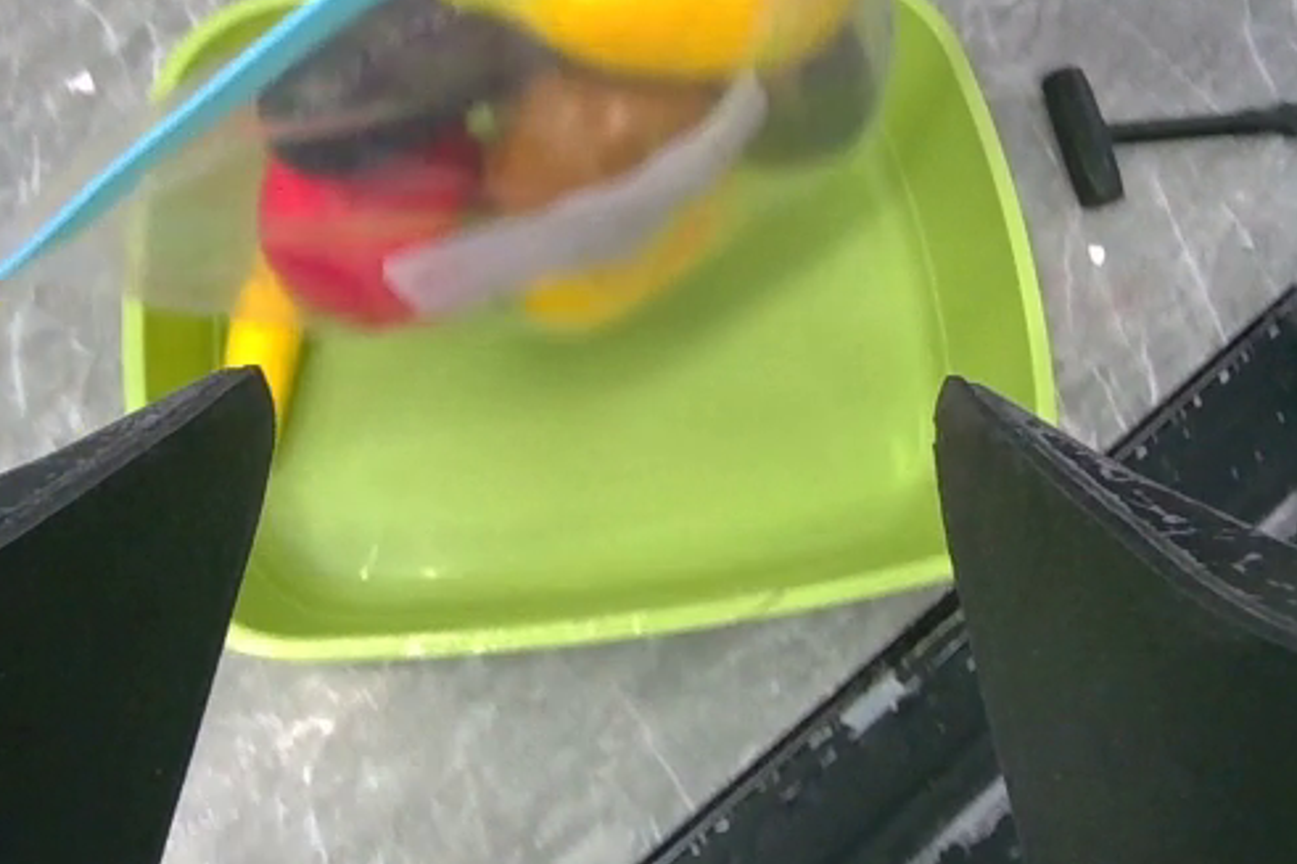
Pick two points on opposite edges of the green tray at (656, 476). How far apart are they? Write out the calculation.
True size ≈ 33.0 cm
Edge pixels: (298, 660), (1021, 222)
Size in the image = √((1021 - 298)² + (660 - 222)²) = 845 px
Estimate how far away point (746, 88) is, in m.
0.284
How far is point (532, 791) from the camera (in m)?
0.460
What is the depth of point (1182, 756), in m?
0.081
